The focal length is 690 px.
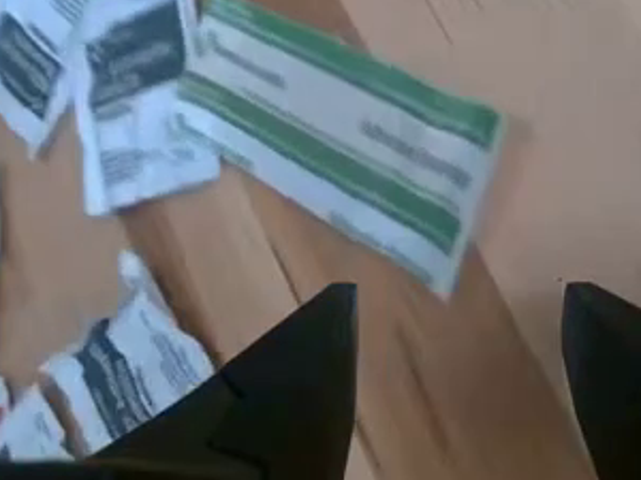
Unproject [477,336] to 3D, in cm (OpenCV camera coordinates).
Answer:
(2.9, 1.7, 12.4)

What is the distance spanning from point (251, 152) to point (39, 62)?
0.293ft

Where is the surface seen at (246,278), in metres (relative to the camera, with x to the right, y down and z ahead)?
(-0.016, 0.008, 0.161)

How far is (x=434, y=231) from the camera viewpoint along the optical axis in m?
0.129

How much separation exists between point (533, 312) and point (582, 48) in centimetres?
4.6

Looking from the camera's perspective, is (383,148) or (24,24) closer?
(383,148)

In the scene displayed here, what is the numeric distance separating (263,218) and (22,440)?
0.395 ft

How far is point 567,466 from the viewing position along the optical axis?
115mm

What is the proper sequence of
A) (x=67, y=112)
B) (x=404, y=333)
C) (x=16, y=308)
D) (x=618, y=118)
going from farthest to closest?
1. (x=16, y=308)
2. (x=67, y=112)
3. (x=404, y=333)
4. (x=618, y=118)

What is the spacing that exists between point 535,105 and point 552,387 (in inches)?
1.90

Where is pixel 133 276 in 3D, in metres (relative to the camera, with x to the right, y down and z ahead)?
(-0.047, 0.009, 0.185)

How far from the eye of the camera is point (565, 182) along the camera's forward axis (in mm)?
112

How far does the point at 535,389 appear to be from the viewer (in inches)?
4.64

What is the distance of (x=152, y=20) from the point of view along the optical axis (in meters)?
0.175

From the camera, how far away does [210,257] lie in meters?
0.168

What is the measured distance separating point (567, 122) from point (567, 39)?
14 millimetres

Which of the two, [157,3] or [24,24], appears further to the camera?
[24,24]

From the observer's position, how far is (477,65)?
4.75 inches

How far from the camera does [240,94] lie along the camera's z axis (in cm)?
15.8

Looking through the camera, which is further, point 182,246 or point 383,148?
point 182,246

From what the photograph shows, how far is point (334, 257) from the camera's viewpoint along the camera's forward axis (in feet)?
0.473

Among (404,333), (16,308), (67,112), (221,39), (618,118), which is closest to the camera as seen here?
(618,118)

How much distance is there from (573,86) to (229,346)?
98 millimetres
